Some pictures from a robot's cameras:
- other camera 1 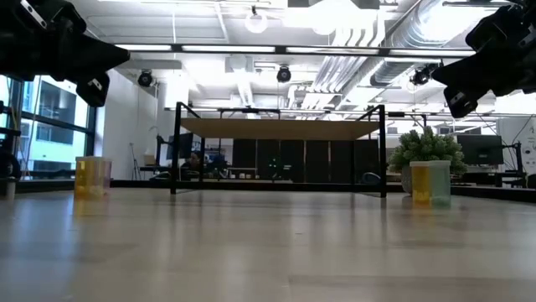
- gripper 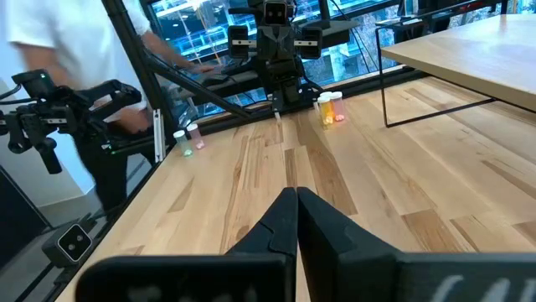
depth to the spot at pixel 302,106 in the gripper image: 73 centimeters.
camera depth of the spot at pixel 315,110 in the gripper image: 70 centimeters.
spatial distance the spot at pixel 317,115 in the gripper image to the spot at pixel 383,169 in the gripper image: 29 centimeters.
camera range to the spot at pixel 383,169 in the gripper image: 41 centimeters.
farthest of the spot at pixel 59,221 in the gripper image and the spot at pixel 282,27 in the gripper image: The spot at pixel 59,221 in the gripper image.
